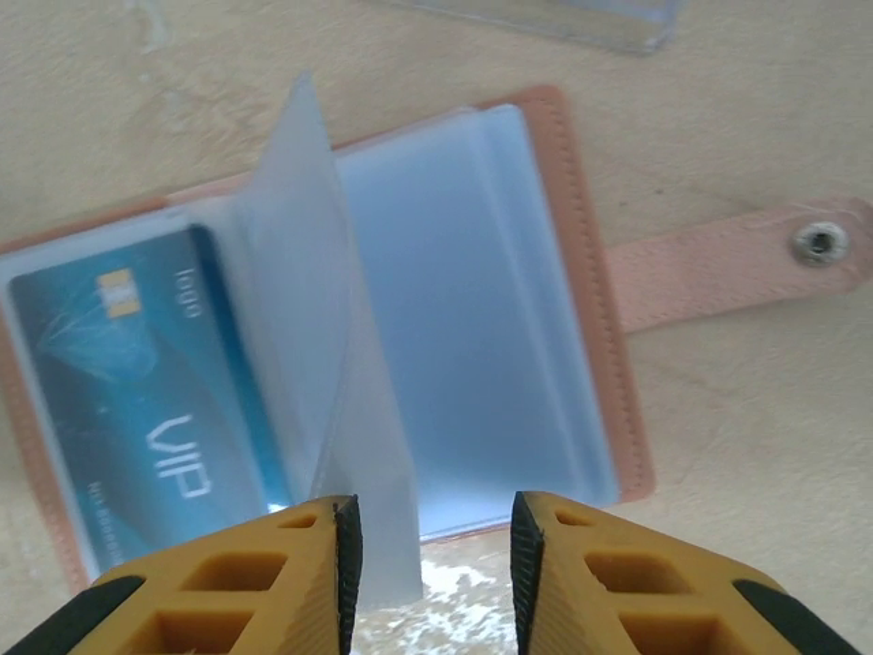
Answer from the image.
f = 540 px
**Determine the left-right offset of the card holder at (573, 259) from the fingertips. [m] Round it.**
Right: 0.03 m

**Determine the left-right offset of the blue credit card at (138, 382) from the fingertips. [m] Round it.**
Left: 0.08 m

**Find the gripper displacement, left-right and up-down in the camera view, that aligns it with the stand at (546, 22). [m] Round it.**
Right: 0.03 m and up: 0.08 m

